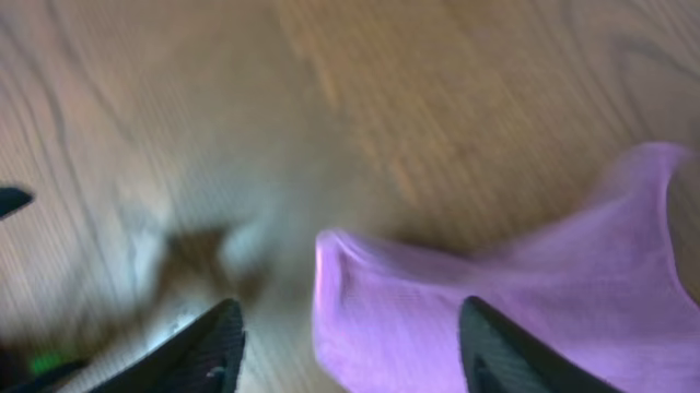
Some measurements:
### What is the remaining forward travel for the fingers to reach the soft orchid-purple microfibre cloth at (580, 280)? (Unit: inches) No need to be exact.
approximately 7 in

### To get my fingers lined up with the soft orchid-purple microfibre cloth, which way and how far do I move sideways? (Unit: inches) No need to be exact.
8 in right

